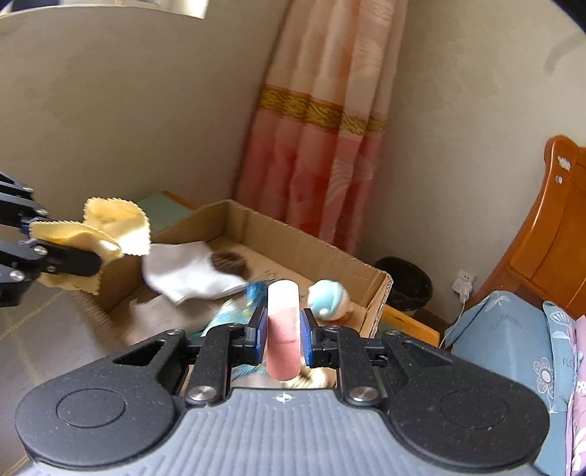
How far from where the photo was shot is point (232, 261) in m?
0.35

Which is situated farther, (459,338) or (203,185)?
(459,338)

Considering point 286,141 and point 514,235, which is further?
point 514,235

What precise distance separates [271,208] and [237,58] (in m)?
0.42

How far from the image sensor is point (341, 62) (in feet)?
1.77

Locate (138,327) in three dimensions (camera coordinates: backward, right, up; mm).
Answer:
(-247, -149, -79)

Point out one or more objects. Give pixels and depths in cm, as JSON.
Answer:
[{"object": "box", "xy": [377, 304], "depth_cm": 29.1}, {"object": "black bin", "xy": [407, 282], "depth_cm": 104.7}, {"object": "white sock", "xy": [187, 271], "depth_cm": 31.9}, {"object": "pink foam stick", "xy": [282, 322], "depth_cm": 13.6}, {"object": "pink curtain", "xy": [322, 147], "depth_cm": 65.3}, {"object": "blue-and-white round plush", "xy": [328, 295], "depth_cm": 30.0}]

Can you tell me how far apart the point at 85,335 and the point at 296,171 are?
610mm

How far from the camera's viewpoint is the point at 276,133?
26.42 inches

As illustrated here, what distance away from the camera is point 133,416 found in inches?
1.71

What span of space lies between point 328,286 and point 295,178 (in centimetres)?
46.4

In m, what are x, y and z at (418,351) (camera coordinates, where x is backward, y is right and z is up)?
(-0.078, 0.045, -0.033)

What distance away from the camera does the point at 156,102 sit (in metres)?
0.41

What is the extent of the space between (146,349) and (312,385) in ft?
0.62

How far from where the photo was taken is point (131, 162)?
426 mm

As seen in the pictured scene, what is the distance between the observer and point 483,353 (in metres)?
0.62

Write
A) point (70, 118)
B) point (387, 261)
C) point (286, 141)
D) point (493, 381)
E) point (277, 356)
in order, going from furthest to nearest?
point (387, 261), point (286, 141), point (70, 118), point (277, 356), point (493, 381)

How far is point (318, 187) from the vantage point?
0.72 m
